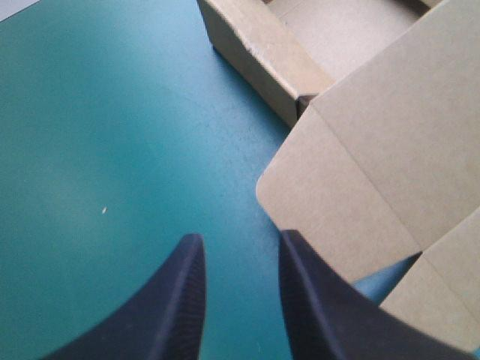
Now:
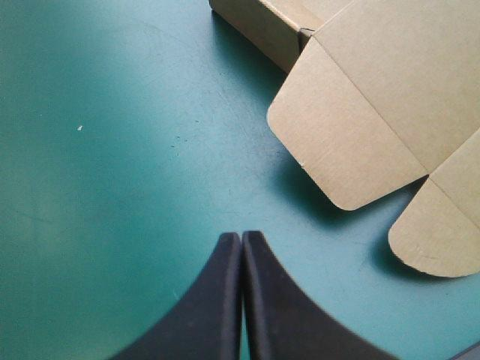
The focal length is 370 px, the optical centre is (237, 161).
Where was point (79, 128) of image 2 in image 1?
[104, 211]
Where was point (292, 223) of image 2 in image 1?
hidden
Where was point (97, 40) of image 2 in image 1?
[111, 111]
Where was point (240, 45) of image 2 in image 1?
[257, 106]
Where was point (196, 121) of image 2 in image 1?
[219, 198]
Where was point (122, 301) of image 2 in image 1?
out of view
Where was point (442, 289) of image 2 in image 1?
out of view
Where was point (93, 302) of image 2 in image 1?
out of view
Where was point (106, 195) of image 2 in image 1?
[137, 286]
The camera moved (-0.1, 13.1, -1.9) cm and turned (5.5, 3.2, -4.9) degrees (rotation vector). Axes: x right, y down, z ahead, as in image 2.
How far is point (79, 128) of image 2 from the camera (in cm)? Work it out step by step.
Match in image 1: (104, 211)
Lens distortion: small
With the camera's turn undone = (104, 211) rotated by (-5.5, -3.2, 4.9) degrees = (72, 236)
Shift in y = 236 - 128 = 108 px
Pixels from centre = 236 - 161 = 75 px
Depth = (focal length · move down - pixels from centre · move ahead) / shift = (370 · 13.1 - 75 · (-1.9)) / 108 = (4847 - (-142.5)) / 108 = 4989.5 / 108 = 46.2 cm
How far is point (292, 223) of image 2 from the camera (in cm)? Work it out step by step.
Match in image 1: hidden, so can't triangulate
Depth by eye ≈ 39.0 cm
